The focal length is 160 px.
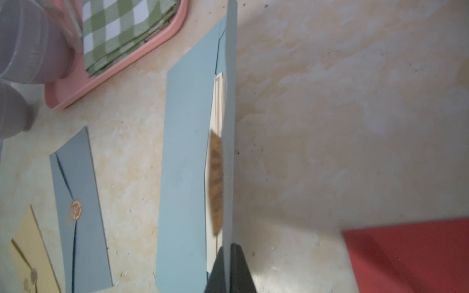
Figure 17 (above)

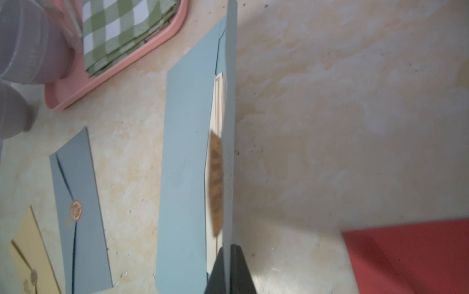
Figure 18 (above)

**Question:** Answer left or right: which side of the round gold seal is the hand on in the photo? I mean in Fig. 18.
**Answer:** right

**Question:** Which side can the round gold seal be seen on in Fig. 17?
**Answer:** left

